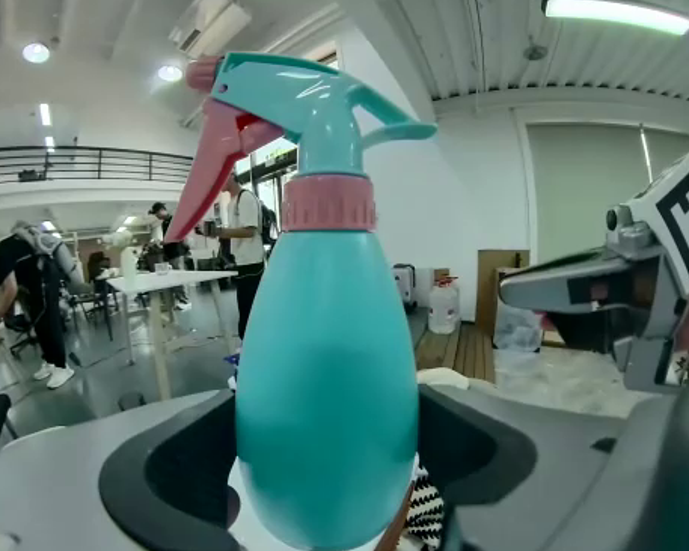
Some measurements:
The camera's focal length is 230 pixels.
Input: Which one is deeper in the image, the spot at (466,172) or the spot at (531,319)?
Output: The spot at (466,172) is further.
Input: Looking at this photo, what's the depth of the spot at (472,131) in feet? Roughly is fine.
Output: 8 feet or so.
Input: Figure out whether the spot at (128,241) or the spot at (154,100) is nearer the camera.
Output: The spot at (128,241), by the look of it.
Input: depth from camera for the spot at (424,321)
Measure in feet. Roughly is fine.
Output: 8 feet from the camera.
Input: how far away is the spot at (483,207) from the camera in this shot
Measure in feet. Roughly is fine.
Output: Somewhere near 8 feet.
